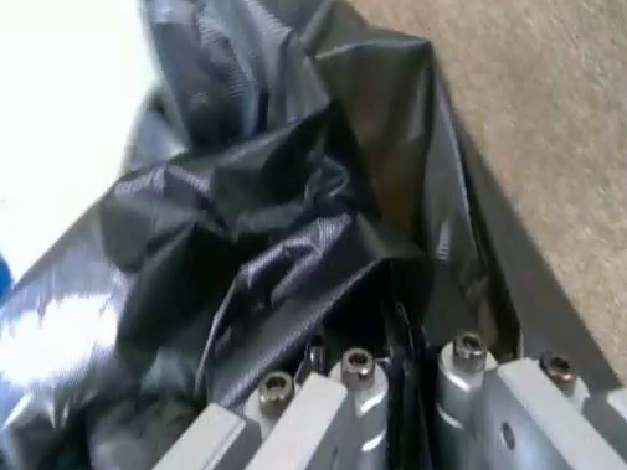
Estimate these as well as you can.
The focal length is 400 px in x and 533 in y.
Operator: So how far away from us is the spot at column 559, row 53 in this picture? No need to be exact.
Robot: Close to 34 centimeters.
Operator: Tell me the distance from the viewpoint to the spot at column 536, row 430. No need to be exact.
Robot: Looks like 7 centimeters.
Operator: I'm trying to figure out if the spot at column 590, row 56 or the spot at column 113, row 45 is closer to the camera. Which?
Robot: That's the spot at column 590, row 56.
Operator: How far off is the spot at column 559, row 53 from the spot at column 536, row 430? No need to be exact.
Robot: Looks like 36 centimeters.
